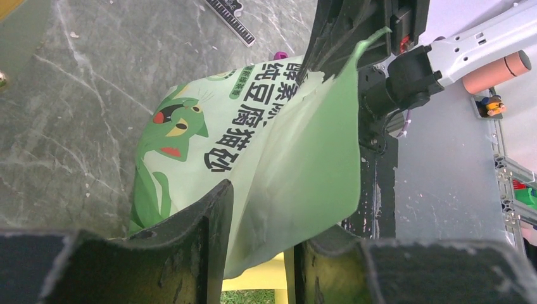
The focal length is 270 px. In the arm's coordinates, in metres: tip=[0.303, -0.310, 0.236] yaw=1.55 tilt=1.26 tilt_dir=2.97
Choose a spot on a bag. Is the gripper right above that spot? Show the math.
Bag: pixel (241, 128)
Going straight down, the gripper lands at: (256, 185)
Gap right in the image ≈ 0.018 m (measured in the arm's xy plane; from this camera angle, the point appears left of the landing spot)
Gap up in the image ≈ 0.071 m
Image right, in the arm's axes = (cos(yaw), sin(yaw)) = (cos(1.55), sin(1.55)) = (0.021, 1.000)
Image up, in the arm's axes = (-sin(yaw), cos(yaw)) = (-1.000, 0.021)
Move = gap right · image right + gap up · image up = 0.018 · (0.021, 1.000) + 0.071 · (-1.000, 0.021) = (-0.071, 0.019) m
Target = tip + move = (0.303, -0.310) + (-0.071, 0.019) = (0.232, -0.291) m
Distance to move = √((-0.071)² + 0.019²) = 0.073 m
Lined up (within 0.02 m)? 0.073 ≥ 0.02, so no
